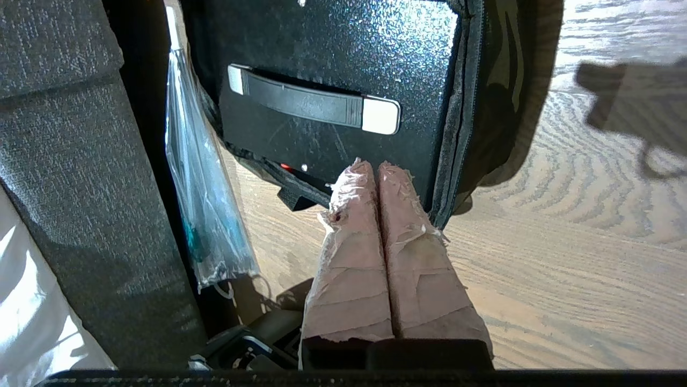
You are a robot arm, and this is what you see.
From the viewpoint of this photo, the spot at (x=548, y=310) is 41.9 cm away.
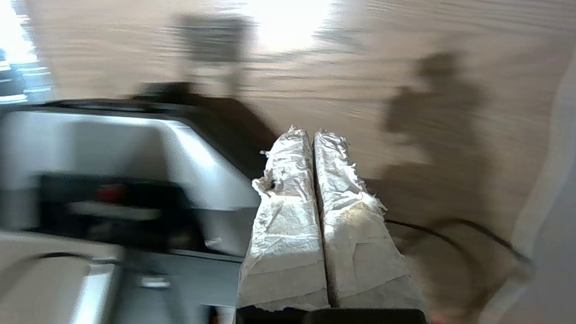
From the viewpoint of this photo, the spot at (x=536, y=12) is 56.7 cm away.
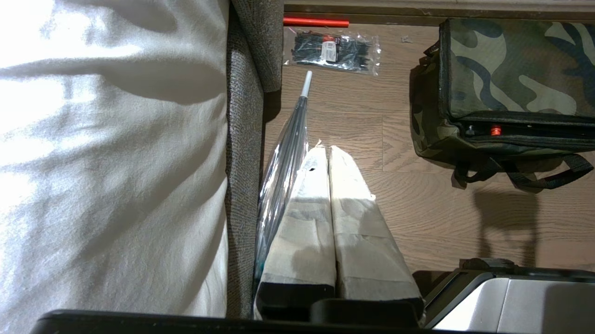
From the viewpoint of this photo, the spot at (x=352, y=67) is 71.6 cm away.
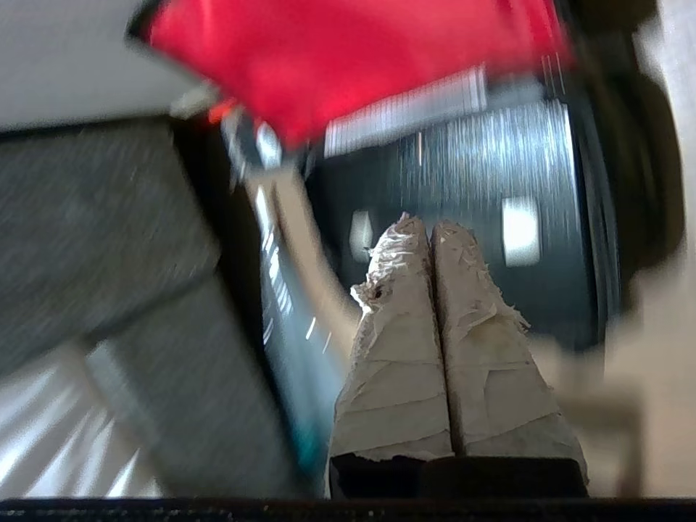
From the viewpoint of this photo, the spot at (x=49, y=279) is 61.1 cm away.
